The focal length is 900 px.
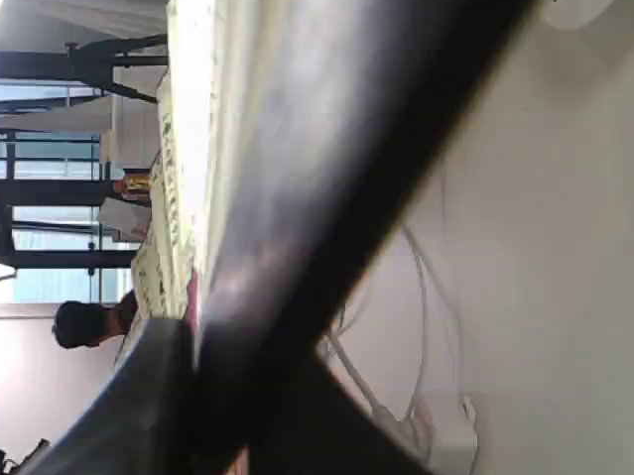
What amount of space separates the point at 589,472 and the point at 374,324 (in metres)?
0.40

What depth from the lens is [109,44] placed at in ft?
7.57

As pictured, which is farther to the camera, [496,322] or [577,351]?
[496,322]

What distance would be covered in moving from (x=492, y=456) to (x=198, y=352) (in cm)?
61.5

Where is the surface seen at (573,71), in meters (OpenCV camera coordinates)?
(0.154, -0.100, 0.558)

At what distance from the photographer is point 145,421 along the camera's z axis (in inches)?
3.40

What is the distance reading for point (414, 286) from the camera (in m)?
0.82

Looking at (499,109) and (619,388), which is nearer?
(619,388)

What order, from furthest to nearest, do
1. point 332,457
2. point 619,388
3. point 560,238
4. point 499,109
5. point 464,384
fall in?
point 464,384, point 499,109, point 560,238, point 619,388, point 332,457

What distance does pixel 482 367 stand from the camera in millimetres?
696

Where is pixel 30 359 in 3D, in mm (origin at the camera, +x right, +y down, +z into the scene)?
(-1154, 494, 3584)

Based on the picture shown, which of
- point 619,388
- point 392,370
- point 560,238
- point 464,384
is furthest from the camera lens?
point 392,370

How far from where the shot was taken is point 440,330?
0.77 m

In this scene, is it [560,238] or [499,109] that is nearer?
[560,238]

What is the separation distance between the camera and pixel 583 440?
1.843 ft

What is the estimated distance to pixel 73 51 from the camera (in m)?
2.25

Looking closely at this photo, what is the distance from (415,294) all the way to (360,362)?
187mm

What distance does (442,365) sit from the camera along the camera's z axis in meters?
0.77

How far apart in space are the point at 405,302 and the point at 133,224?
2.08m

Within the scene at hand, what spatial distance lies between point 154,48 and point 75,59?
213mm

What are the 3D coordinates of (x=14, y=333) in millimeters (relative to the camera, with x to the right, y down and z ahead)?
(-1226, 394, 3596)

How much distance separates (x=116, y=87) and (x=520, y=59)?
5.917ft

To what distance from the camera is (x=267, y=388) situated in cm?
9.2
